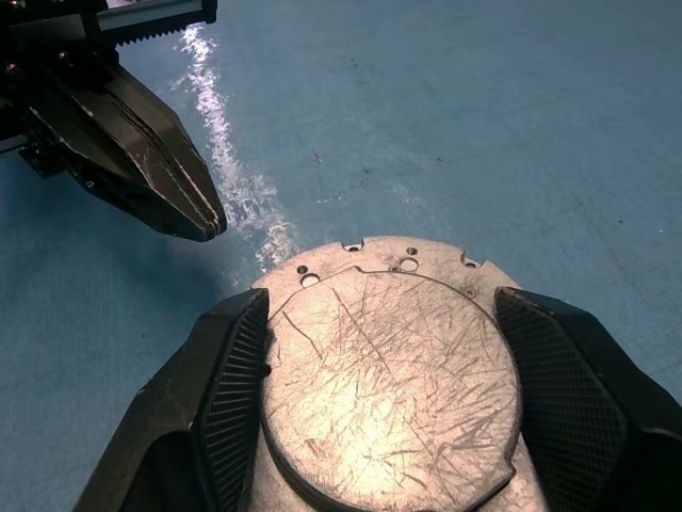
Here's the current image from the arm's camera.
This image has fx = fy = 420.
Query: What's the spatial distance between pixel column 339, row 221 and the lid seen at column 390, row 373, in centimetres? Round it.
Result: 10 centimetres
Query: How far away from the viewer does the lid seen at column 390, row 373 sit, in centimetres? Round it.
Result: 9 centimetres
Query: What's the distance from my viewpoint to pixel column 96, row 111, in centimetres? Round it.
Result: 11 centimetres
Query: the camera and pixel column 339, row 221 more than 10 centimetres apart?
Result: yes
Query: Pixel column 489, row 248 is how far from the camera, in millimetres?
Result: 170 millimetres
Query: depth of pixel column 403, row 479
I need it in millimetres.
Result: 75 millimetres
